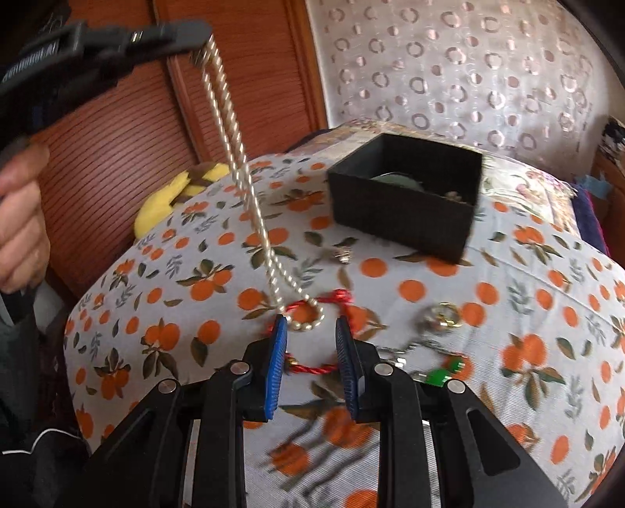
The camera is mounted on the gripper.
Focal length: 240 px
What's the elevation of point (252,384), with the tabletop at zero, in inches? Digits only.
2.6
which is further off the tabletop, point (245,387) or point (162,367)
point (245,387)
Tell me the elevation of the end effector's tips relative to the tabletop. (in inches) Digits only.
1.0
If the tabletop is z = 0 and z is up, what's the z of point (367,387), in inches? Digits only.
2.3
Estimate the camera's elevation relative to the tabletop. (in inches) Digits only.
5.6
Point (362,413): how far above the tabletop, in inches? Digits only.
2.4
